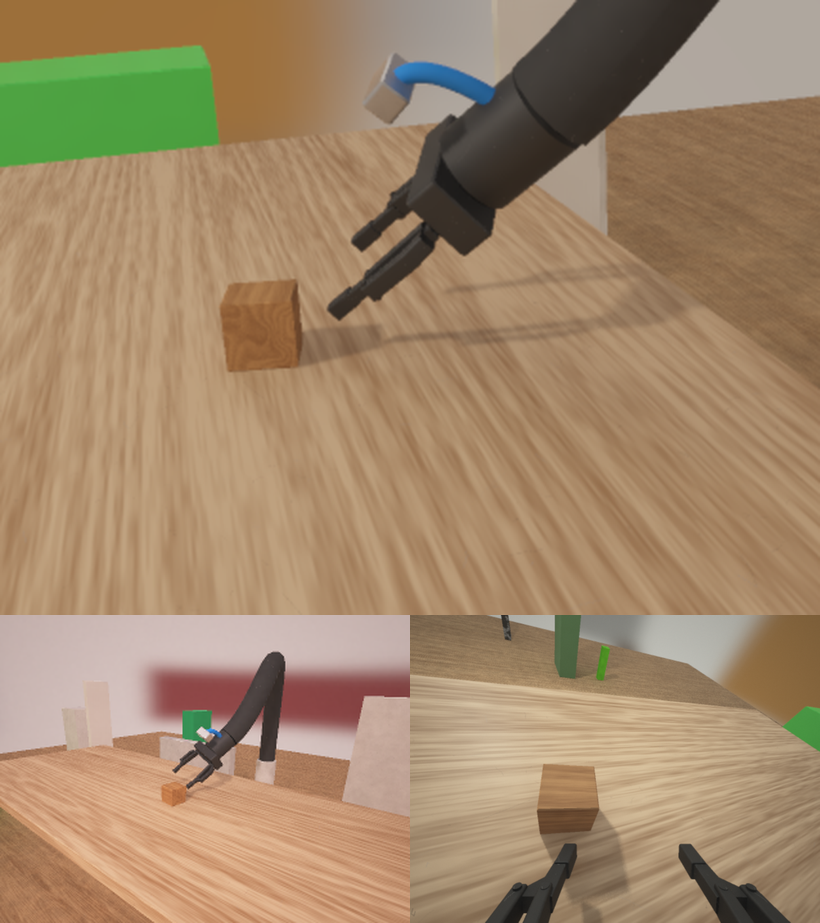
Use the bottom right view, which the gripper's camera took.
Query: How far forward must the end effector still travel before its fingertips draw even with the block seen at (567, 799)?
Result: 1.2 centimeters
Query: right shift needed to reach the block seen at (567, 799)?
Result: no
